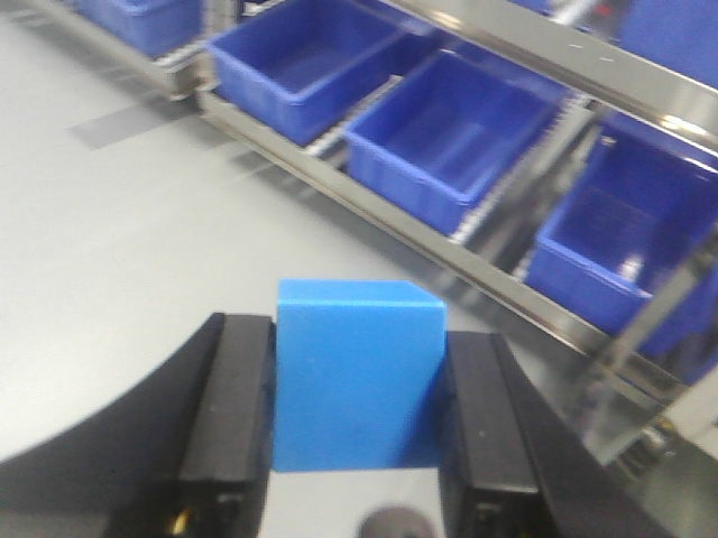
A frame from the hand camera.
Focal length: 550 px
<question>Is the distance from the camera to point (171, 187) greater than the distance to the blue block near (357, 376)?</question>
<answer>Yes</answer>
<question>Is the distance from the camera to point (598, 92) greater than the distance to point (560, 373)?</question>
<answer>No</answer>
<question>Is the distance from the camera to point (408, 361) greater than the distance to point (500, 90)?</question>
<answer>No</answer>
